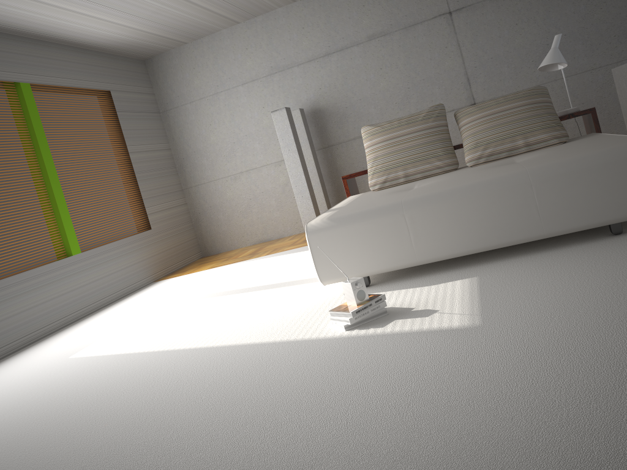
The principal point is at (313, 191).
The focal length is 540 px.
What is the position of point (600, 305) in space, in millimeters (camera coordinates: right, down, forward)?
(1189, 472, 2238)

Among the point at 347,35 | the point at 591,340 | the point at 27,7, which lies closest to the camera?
the point at 591,340

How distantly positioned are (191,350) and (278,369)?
965mm

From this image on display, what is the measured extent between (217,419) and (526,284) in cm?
165

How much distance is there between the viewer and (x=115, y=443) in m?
2.24

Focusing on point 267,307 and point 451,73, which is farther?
point 451,73

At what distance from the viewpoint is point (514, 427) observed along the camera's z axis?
5.10 feet

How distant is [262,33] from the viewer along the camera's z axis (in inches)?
302

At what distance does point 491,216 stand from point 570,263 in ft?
1.77

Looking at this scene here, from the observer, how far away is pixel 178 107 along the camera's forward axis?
8.17 meters

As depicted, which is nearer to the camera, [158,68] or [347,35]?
[347,35]

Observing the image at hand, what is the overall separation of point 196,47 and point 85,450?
660cm

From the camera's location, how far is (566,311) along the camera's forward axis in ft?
7.47

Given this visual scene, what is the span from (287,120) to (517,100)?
3.01 meters

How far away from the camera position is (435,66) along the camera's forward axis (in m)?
7.10

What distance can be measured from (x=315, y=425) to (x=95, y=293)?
4785 mm

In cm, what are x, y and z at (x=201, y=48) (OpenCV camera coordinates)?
(-165, -211, 796)

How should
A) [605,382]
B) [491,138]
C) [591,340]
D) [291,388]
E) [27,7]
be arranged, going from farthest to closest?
1. [27,7]
2. [491,138]
3. [291,388]
4. [591,340]
5. [605,382]

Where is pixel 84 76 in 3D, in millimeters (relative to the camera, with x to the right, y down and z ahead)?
(-2877, -1450, 6791)

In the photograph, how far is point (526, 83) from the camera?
6823 millimetres

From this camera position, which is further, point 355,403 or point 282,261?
point 282,261

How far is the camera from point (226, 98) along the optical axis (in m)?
7.94

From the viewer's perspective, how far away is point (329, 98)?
7.53 m
